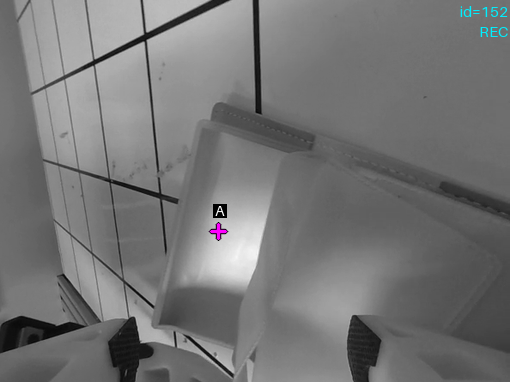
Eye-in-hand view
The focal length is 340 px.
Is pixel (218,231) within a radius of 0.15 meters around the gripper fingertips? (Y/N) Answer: Y
